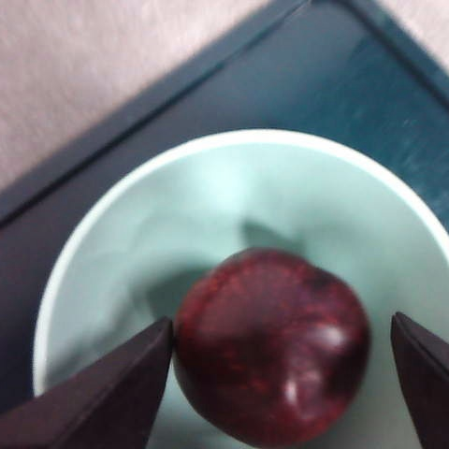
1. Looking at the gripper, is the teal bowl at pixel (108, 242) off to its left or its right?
Left
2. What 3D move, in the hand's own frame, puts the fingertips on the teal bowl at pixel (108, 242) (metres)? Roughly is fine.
Left 0.05 m / up 0.02 m / forward 0.01 m
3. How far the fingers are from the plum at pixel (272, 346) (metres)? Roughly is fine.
Approximately 0.03 m
